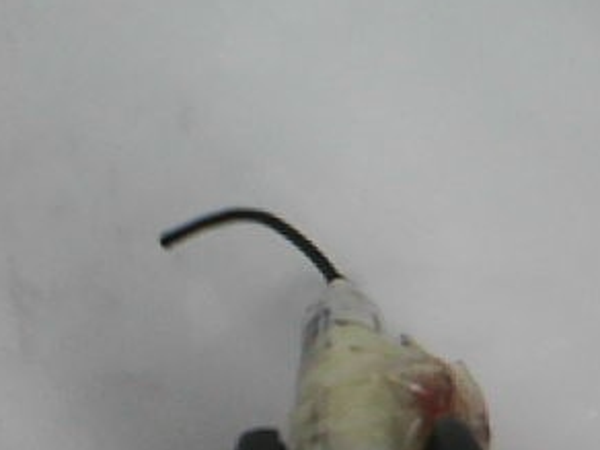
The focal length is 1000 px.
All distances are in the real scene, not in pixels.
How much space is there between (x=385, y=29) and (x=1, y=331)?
0.113 meters

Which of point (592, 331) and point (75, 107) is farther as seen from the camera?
point (75, 107)

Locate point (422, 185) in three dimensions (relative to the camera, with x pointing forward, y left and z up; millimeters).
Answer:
(191, -23, 7)

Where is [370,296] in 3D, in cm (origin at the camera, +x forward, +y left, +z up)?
(19.6, -1.4, -1.4)

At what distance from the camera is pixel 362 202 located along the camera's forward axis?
19.6 centimetres

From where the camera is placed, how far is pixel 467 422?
18.2cm

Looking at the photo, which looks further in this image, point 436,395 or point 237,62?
point 237,62

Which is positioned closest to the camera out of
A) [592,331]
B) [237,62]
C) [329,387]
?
[329,387]

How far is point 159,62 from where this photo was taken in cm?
21.5

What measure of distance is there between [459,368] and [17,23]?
0.125m

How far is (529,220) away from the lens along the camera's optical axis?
0.598 ft

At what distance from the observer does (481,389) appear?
0.614ft

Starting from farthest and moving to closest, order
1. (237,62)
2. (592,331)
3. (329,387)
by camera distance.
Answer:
1. (237,62)
2. (592,331)
3. (329,387)

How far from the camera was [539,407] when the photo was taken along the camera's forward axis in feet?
0.600

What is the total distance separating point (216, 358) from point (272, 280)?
0.070 feet

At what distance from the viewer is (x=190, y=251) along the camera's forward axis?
213mm

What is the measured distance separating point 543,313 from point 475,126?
3.7 cm

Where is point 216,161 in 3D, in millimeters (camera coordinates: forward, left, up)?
(209, 17, 13)

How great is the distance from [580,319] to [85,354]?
10.9 centimetres

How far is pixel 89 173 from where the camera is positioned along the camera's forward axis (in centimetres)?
22.3

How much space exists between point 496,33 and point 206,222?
0.071 metres

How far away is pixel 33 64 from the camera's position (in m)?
0.228
